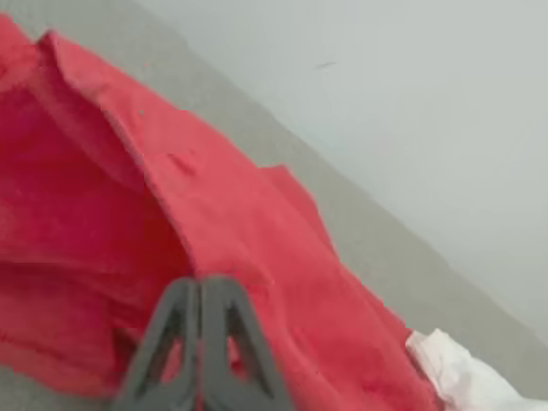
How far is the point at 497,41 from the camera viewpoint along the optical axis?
0.61m

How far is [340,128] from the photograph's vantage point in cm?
64.0

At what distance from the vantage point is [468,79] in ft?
2.06

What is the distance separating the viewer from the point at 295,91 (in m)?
0.61

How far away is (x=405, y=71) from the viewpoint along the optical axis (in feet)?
2.01

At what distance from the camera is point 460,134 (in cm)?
66.4

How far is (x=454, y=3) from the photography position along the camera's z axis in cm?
58.0

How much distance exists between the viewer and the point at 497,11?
0.59 metres

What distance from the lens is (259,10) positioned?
0.56m
